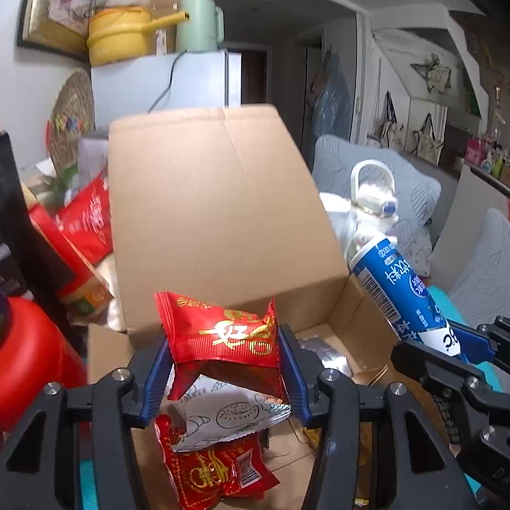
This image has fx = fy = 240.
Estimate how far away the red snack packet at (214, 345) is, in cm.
10.3
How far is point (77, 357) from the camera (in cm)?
15.3
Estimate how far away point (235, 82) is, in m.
0.63
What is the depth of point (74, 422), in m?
0.06
